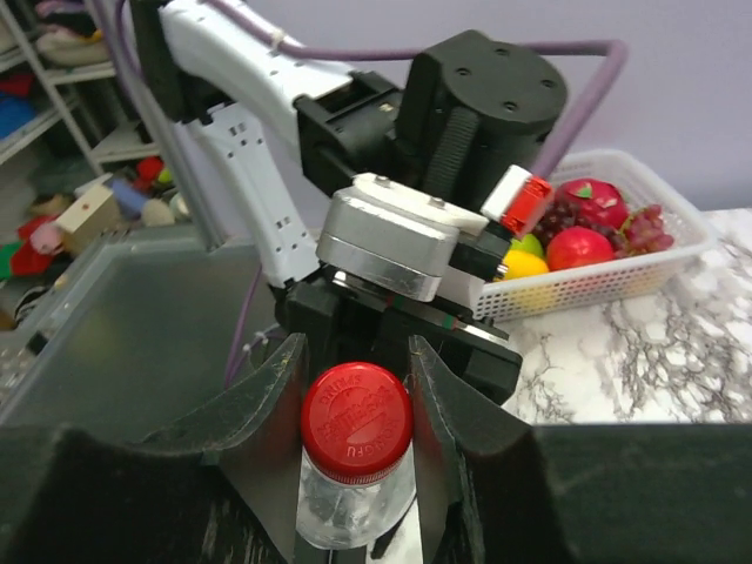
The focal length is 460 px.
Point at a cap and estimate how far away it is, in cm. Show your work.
Pixel: (356, 417)
Opposite edges: (356, 362), (356, 484)
Span in the image = 484 − 362 = 122 px
Actual span ≈ 3.1 cm
Distance from the camera = focal length × actual span ÷ span in the image = 460 × 3.1 ÷ 122 = 11.7 cm
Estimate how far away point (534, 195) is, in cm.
14.0
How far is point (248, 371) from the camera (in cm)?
62.7
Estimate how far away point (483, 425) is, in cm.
7.6
